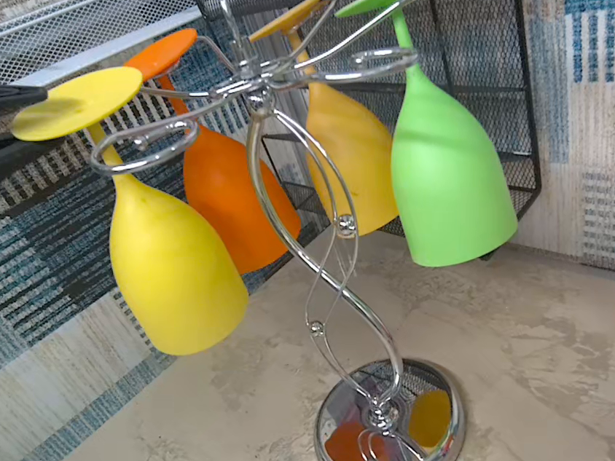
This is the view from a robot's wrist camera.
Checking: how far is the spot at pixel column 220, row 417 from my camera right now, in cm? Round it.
56 cm, roughly.
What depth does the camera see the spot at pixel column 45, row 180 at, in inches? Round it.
That's 25 in.
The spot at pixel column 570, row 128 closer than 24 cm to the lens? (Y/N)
N
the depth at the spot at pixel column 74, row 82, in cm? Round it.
Approximately 33 cm.
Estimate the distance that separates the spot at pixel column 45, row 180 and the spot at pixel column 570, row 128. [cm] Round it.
About 60 cm apart.
